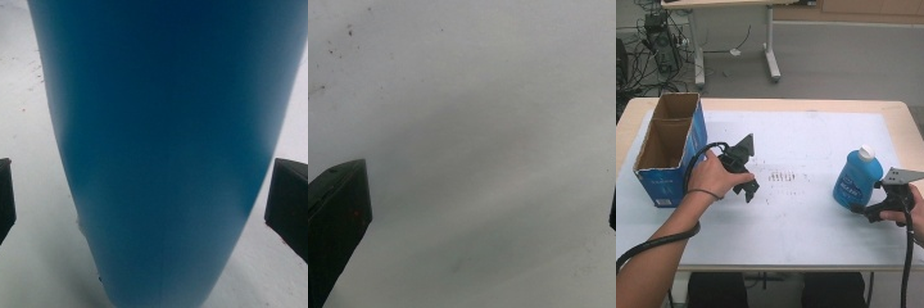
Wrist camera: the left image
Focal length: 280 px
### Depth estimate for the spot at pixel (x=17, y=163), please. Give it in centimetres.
Approximately 16.7 centimetres.

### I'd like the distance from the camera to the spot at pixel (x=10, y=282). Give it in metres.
Approximately 0.124 metres.

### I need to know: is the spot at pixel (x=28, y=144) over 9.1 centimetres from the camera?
Yep.

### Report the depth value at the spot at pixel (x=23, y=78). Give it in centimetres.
Approximately 21.8 centimetres.

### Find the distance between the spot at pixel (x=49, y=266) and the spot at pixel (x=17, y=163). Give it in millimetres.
Approximately 71 millimetres.

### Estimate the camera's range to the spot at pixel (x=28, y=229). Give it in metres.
Approximately 0.140 metres.

